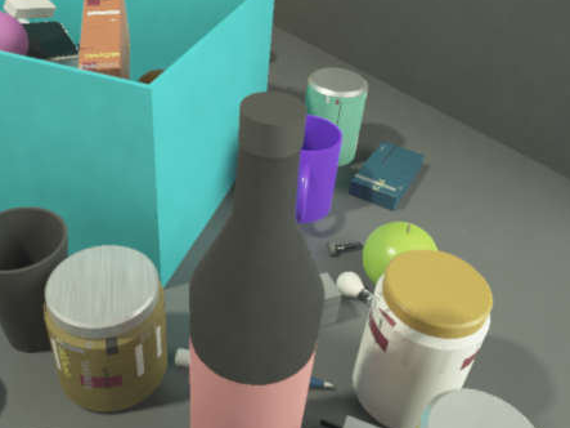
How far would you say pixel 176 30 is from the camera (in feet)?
2.354

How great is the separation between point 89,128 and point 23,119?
6.8 cm

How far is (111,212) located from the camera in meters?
0.516

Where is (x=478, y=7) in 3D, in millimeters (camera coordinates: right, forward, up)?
(259, 777, 280)

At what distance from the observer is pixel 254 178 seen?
0.260 m

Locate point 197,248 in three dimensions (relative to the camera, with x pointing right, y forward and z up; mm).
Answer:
(-94, 610, -36)

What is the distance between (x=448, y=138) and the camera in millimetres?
830

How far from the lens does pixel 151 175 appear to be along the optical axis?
1.555ft

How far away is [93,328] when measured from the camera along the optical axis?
0.394m

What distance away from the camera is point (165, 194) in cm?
50.2

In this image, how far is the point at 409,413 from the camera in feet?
1.485

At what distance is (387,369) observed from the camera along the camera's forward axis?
0.437 m

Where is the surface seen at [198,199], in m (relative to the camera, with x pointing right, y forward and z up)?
(-0.091, 0.594, 0.016)

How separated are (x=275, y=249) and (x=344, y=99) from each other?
0.431m
